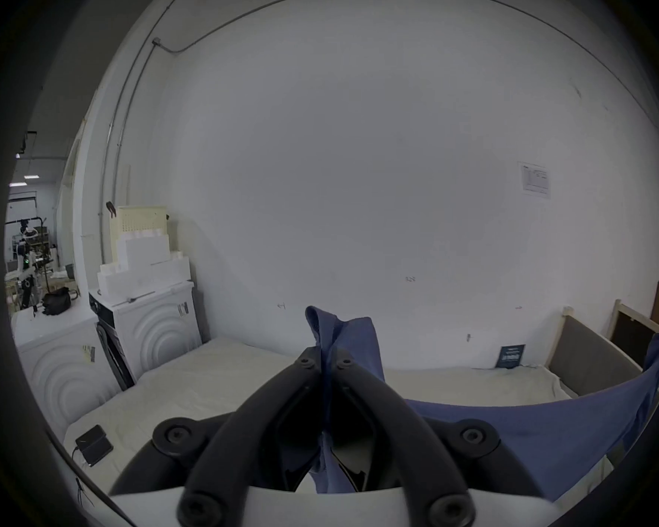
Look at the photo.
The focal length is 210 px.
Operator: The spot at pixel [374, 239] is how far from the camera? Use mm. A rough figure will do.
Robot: 908mm
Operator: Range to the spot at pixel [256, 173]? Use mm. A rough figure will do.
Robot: 1006mm
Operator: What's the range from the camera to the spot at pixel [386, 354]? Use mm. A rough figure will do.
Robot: 971mm
